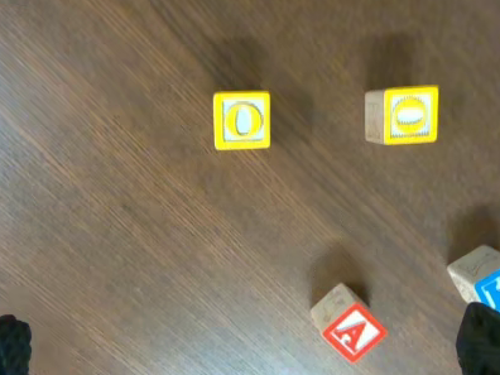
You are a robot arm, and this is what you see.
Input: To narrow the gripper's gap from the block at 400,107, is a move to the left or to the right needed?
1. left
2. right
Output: 2
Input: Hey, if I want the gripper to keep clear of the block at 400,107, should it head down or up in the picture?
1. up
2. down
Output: 2
